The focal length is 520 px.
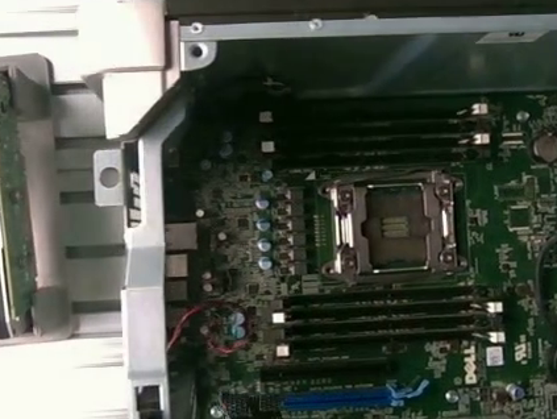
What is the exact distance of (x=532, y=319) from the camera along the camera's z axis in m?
0.39

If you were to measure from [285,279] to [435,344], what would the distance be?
0.12 m

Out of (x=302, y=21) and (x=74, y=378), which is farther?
(x=74, y=378)

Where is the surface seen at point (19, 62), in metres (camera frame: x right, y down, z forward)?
(-0.189, -0.108, 0.362)

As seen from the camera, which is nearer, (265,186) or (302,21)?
(302,21)

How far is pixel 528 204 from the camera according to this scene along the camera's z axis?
1.274 feet

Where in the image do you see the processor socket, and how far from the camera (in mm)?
(393, 225), 372 mm

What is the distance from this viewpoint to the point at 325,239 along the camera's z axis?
368 millimetres

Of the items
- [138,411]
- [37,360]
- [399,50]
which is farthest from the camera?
[37,360]

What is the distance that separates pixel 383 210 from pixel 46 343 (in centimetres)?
25.8

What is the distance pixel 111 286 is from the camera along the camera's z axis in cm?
36.4

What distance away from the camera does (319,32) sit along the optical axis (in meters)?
0.22

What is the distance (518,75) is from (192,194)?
0.742 feet

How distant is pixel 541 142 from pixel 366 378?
0.680ft

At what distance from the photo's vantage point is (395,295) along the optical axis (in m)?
0.37

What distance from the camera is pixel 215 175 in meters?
0.36

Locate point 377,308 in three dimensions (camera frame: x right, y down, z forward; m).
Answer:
(0.068, 0.069, 0.368)

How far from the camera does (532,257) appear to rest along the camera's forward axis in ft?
1.27
